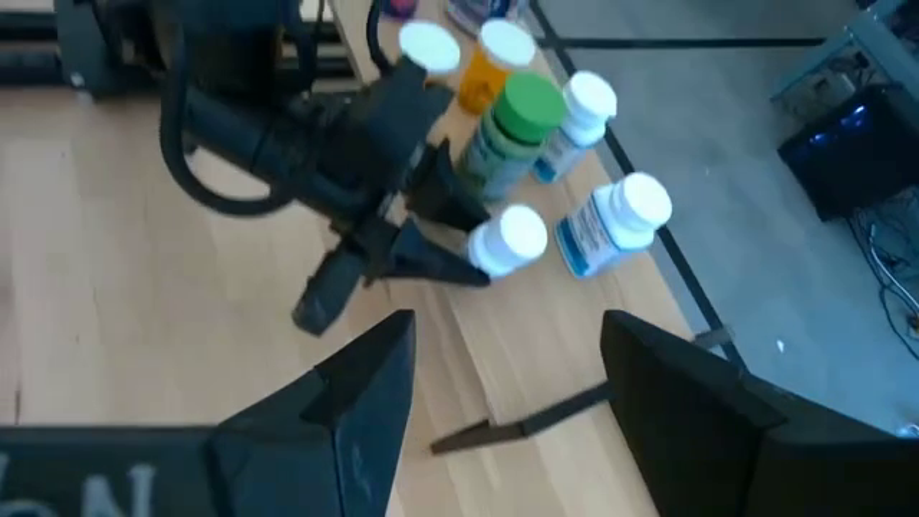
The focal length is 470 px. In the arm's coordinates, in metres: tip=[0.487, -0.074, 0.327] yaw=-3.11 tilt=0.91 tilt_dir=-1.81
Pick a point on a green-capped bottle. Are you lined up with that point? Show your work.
Green-capped bottle: at (524, 106)
Spot straight below the gripper: (336, 463)
Error right in the image ≈ 0.066 m
Error up in the image ≈ 0.185 m
Image right, in the arm's axes = (cos(yaw), sin(yaw)) = (cos(-3.11), sin(-3.11)) = (-1.000, -0.032)
Image up, in the arm's axes = (-sin(yaw), cos(yaw)) = (0.032, -1.000)
Move = error right × image right + error up × image up = 0.066 × (-1.000, -0.032) + 0.185 × (0.032, -1.000) = (-0.060, -0.187) m
Goal = tip + move = (0.487, -0.074) + (-0.060, -0.187) = (0.427, -0.261) m
Distance to move = √((-0.060)² + (-0.187)²) = 0.196 m
Lined up (within 0.02 m)? 0.196 ≥ 0.02, so no
